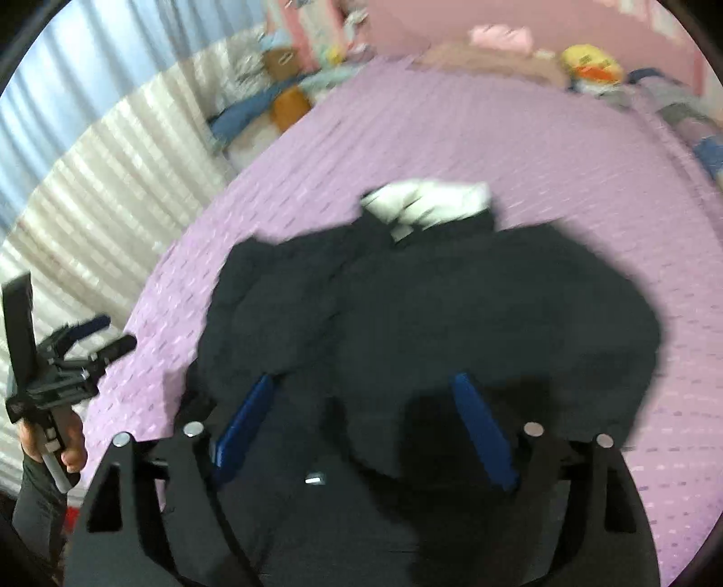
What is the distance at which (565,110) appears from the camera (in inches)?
21.98

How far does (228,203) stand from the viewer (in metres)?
0.60

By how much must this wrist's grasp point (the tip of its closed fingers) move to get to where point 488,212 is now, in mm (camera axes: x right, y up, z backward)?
(171, 150, -209)

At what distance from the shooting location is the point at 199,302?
45.1cm

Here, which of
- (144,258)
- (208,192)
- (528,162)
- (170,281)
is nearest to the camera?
(528,162)

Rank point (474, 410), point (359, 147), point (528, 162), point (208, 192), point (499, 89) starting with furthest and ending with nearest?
point (208, 192), point (499, 89), point (359, 147), point (528, 162), point (474, 410)

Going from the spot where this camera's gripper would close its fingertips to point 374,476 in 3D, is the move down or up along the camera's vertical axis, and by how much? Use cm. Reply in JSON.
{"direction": "down", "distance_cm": 12.5}

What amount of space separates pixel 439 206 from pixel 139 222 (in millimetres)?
1372

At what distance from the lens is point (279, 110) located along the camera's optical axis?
4.702 feet

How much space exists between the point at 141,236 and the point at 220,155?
63.9 cm

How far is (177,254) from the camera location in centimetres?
55.8

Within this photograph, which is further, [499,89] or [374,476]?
[499,89]

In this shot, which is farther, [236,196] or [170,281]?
[236,196]

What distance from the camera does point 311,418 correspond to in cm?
25.9

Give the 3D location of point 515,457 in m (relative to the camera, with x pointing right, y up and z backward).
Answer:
(0.044, -0.046, -0.061)

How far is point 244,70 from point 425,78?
4.169 feet

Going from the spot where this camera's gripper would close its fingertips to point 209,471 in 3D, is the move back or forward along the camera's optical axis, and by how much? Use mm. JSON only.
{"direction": "back", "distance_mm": 72}

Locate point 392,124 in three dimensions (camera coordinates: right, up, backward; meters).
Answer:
(0.081, 0.447, -0.626)

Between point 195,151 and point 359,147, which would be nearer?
point 359,147

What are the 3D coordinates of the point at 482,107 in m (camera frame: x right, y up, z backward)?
(0.349, 0.547, -0.614)

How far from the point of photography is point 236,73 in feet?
4.25

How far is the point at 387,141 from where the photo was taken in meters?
0.58

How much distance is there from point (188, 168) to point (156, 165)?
0.664 feet

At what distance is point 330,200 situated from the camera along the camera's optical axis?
508 millimetres

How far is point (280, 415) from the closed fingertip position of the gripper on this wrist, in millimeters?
183

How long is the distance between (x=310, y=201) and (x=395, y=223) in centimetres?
22.4

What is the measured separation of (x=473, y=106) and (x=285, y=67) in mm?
1552
